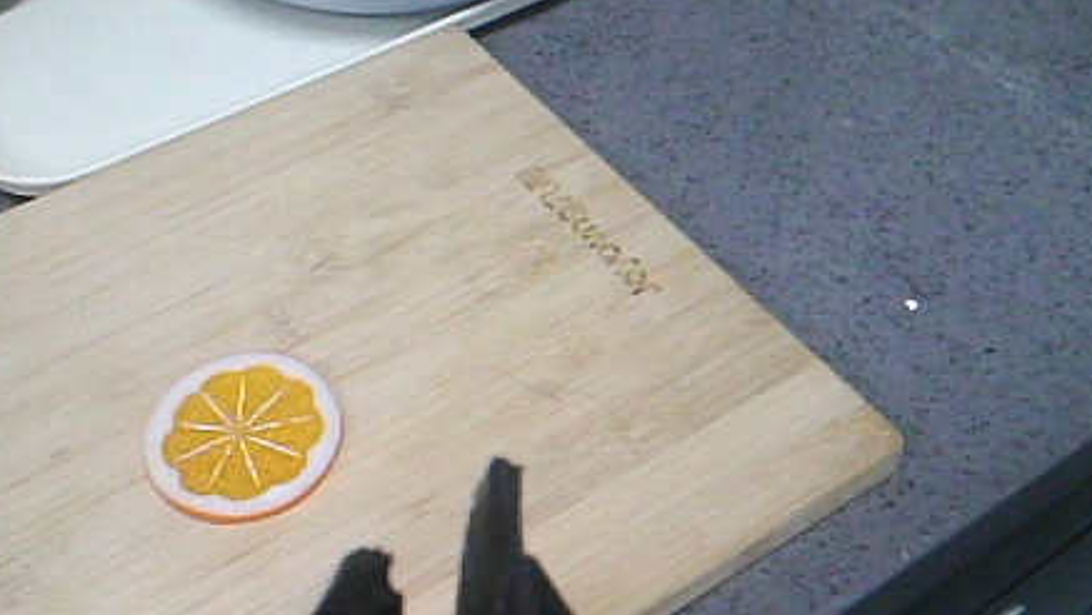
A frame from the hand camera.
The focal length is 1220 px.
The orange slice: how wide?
Approximately 6cm

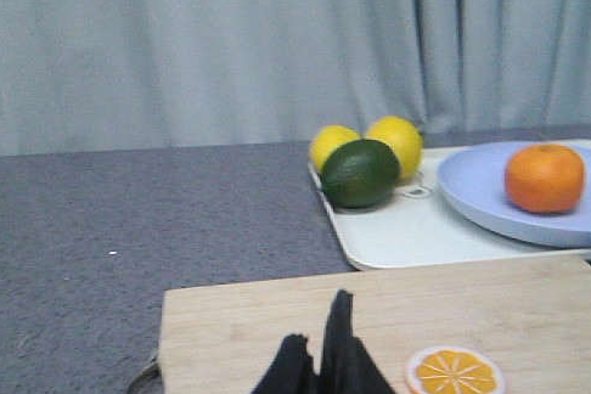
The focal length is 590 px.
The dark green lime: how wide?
Approximately 7cm

